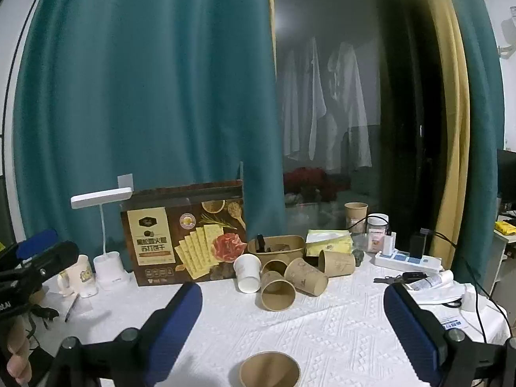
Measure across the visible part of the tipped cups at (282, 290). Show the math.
Actual size ~ 7.7 cm
Edges: (260, 290), (295, 291)
Apparent size = sqrt((295 - 260)**2 + (291 - 290)**2) = 35 px
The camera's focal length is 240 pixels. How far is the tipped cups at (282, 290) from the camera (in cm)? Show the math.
Depth = focal length * actual size / apparent size = 240 * 7.7 / 35 = 52.8 cm
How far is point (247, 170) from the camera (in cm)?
67.7
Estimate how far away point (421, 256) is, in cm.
60.5
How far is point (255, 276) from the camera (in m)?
0.554
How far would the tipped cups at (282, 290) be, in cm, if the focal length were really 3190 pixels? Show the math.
Depth = focal length * actual size / apparent size = 3190 * 7.7 / 35 = 701.8 cm
